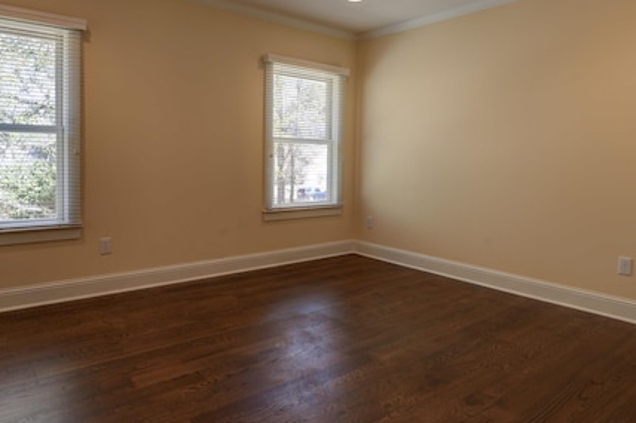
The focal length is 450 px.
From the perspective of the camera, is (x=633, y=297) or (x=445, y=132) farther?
(x=445, y=132)

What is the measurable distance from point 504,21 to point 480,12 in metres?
0.28

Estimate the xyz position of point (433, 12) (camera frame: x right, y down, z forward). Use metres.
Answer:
(1.18, -2.06, 4.48)

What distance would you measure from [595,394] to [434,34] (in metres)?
3.53

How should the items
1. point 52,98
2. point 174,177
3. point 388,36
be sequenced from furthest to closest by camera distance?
point 388,36
point 174,177
point 52,98

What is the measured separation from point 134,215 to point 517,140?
3477 millimetres

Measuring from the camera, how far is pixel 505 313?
359cm

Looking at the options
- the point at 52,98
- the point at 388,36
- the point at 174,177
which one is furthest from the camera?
the point at 388,36

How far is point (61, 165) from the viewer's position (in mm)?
3501

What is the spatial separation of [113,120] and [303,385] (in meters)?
2.66

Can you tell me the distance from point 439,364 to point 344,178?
3.08 metres

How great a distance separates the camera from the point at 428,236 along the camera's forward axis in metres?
4.83

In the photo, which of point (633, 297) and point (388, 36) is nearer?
point (633, 297)

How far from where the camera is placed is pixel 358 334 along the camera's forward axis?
3.10 meters

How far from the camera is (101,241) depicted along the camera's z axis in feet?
12.3

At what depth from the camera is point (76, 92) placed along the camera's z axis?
3.46 meters

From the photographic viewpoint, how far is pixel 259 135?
4.62m

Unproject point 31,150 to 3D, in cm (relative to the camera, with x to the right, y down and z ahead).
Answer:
(-220, -47, 336)

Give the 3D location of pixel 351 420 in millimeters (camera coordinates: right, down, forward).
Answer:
(149, 943, 2126)

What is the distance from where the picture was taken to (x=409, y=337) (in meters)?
3.07

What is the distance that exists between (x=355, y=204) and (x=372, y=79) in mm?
1539

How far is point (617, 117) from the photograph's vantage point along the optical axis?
11.2ft

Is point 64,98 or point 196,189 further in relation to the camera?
point 196,189
